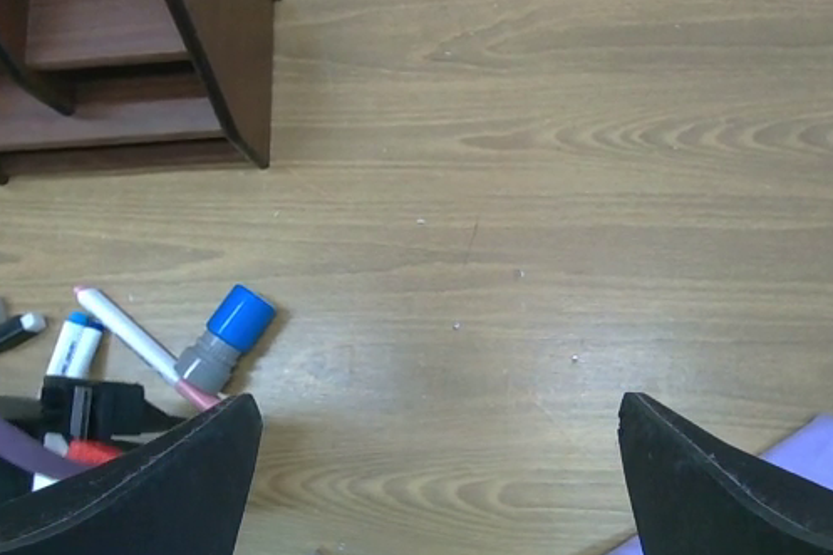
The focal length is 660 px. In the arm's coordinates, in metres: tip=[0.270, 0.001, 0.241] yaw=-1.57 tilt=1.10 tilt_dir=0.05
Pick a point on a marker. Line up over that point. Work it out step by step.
Marker: pixel (15, 331)
Spot straight below the gripper: (490, 446)
Error right in the image ≈ -0.287 m
Error up in the image ≈ 0.071 m
Image right, in the arm's axes = (cos(yaw), sin(yaw)) = (cos(-1.57), sin(-1.57)) = (0.001, -1.000)
Image up, in the arm's axes = (-sin(yaw), cos(yaw)) = (1.000, 0.001)
Move = error right × image right + error up × image up = -0.287 × (0.001, -1.000) + 0.071 × (1.000, 0.001) = (0.071, 0.287) m
New position = tip + move = (0.270, 0.001) + (0.071, 0.287) = (0.341, 0.288) m
Length of the move = √(0.071² + 0.287²) = 0.296 m
Lined up before moving (within 0.02 m)? 0.296 ≥ 0.02, so no
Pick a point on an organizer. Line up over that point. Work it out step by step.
Organizer: pixel (94, 42)
Spot straight below the gripper: (490, 446)
Error right in the image ≈ -0.199 m
Error up in the image ≈ 0.207 m
Image right, in the arm's axes = (cos(yaw), sin(yaw)) = (cos(-1.57), sin(-1.57)) = (0.001, -1.000)
Image up, in the arm's axes = (-sin(yaw), cos(yaw)) = (1.000, 0.001)
Move = error right × image right + error up × image up = -0.199 × (0.001, -1.000) + 0.207 × (1.000, 0.001) = (0.207, 0.199) m
New position = tip + move = (0.270, 0.001) + (0.207, 0.199) = (0.477, 0.200) m
Length of the move = √(0.207² + 0.199²) = 0.287 m
Lined up before moving (within 0.02 m)? 0.287 ≥ 0.02, so no
